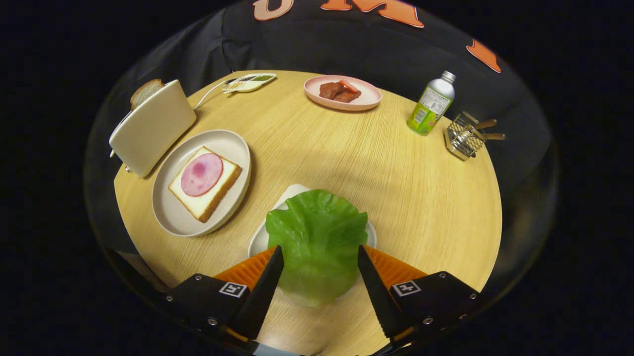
distance from camera to the point at column 379, row 275 (inches) = 4
distance camera to the point at column 236, row 184 (inches) = 8
round tabletop position in the image = column 346, row 157
the bottle depth (from camera) (inches) = 9
